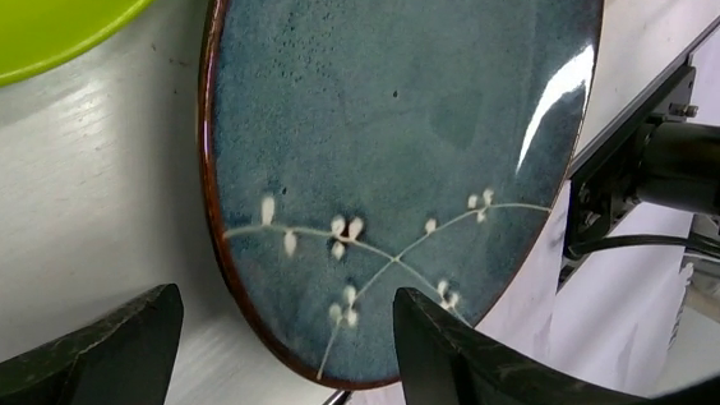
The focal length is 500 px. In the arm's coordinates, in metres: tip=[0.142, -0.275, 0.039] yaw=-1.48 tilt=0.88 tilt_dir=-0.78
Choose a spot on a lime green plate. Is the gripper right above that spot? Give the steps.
Lime green plate: pixel (3, 5)
Spot straight below the gripper: (271, 291)
Offset right in the picture ≈ -0.057 m
Offset up in the picture ≈ 0.078 m
Picture right, in the arm's axes = (cos(yaw), sin(yaw)) = (cos(-1.48), sin(-1.48)) = (0.091, -0.996)
Picture up, in the arm's axes = (-sin(yaw), cos(yaw)) = (0.996, 0.091)
Move = offset right × picture right + offset up × picture up = -0.057 × (0.091, -0.996) + 0.078 × (0.996, 0.091) = (0.073, 0.064) m
New position = tip + move = (0.142, -0.275) + (0.073, 0.064) = (0.215, -0.211) m
Distance to move = √(0.073² + 0.064²) = 0.097 m
Lined up (within 0.02 m)? 0.097 ≥ 0.02, so no
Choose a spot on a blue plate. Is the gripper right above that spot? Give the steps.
Blue plate: pixel (395, 79)
Spot straight below the gripper: (271, 291)
Offset right in the picture ≈ 0.067 m
Offset up in the picture ≈ 0.058 m
Picture right, in the arm's axes = (cos(yaw), sin(yaw)) = (cos(-1.48), sin(-1.48)) = (0.091, -0.996)
Picture up, in the arm's axes = (-sin(yaw), cos(yaw)) = (0.996, 0.091)
Move = offset right × picture right + offset up × picture up = 0.067 × (0.091, -0.996) + 0.058 × (0.996, 0.091) = (0.064, -0.061) m
New position = tip + move = (0.142, -0.275) + (0.064, -0.061) = (0.206, -0.336) m
Distance to move = √(0.064² + (-0.061)²) = 0.088 m
Lined up (within 0.02 m)? 0.088 ≥ 0.02, so no
